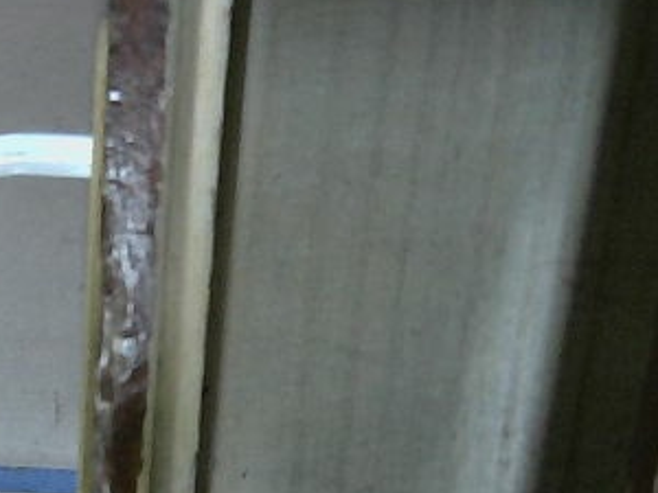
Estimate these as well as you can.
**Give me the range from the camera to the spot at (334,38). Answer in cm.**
Approximately 21.4 centimeters.

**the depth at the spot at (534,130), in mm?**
It's roughly 223 millimeters from the lens.

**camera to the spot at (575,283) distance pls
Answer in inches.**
Close to 9.0 inches.

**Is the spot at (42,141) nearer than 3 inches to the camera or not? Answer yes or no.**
No

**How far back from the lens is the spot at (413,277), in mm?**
That's 226 millimeters.

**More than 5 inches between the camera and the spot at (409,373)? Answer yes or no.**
Yes

